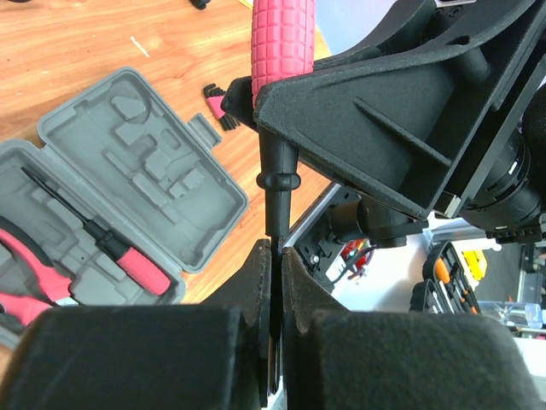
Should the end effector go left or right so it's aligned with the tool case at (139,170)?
Left.

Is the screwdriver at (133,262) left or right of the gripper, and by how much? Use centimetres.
13.5 cm to the left.

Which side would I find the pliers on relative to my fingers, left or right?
Left.

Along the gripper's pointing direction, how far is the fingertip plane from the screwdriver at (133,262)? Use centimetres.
7.4 cm.

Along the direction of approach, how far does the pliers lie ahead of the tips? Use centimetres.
1.6 cm.

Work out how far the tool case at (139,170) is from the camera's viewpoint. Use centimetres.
34.3 cm.

